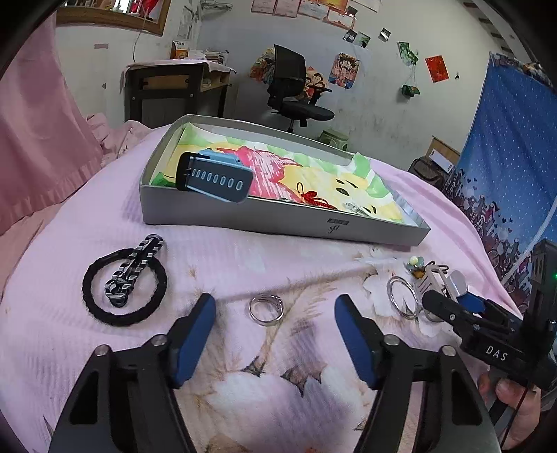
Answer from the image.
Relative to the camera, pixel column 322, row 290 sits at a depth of 15 cm.
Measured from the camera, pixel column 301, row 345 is 11 cm away.
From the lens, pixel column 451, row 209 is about 47 cm away.
